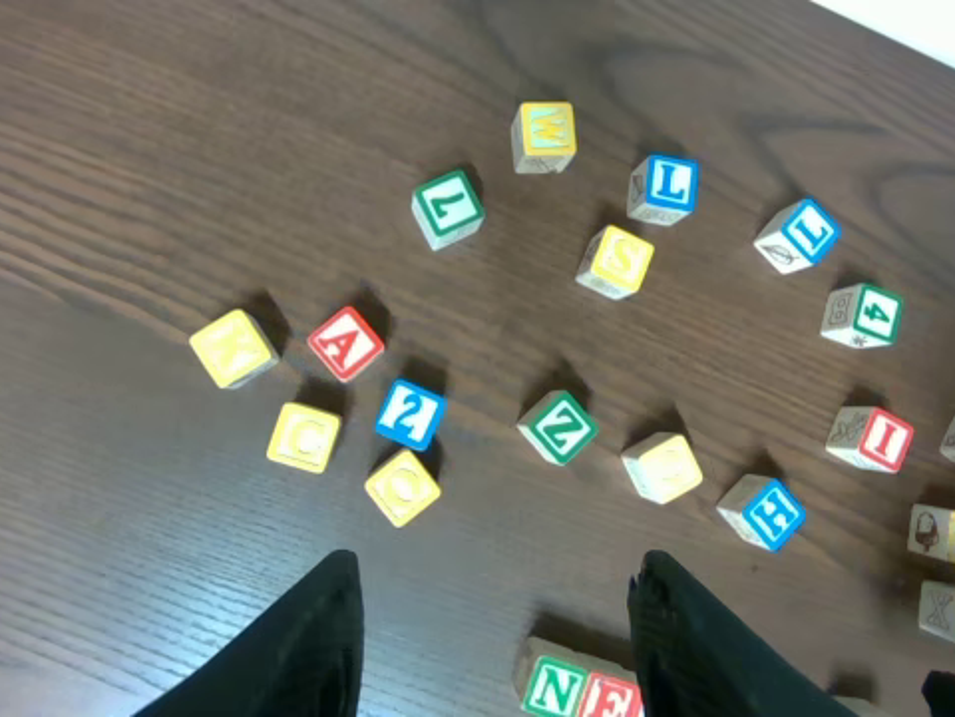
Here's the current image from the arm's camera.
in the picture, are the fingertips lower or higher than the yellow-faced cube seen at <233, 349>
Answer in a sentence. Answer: The fingertips are lower in the picture.
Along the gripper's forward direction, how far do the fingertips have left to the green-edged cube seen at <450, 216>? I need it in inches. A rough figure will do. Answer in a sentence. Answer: The along-axis distance from the fingertips to the green-edged cube seen at <450, 216> works out to 11 in.
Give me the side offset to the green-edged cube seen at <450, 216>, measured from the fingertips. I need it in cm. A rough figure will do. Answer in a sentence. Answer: Centering the tool tip on the green-edged cube seen at <450, 216> calls for a sideways translation of 2 cm left.
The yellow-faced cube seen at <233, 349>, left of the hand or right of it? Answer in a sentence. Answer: The lateral correction needed for the yellow-faced cube seen at <233, 349> is to the left.
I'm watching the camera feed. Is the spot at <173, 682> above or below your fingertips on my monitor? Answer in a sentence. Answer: The spot at <173, 682> appears below the fingertips in the photo.
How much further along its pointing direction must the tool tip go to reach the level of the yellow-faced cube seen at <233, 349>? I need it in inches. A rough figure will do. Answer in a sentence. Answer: Looking down the gripper's axis, the fingertips are behind the yellow-faced cube seen at <233, 349> by 9 in.
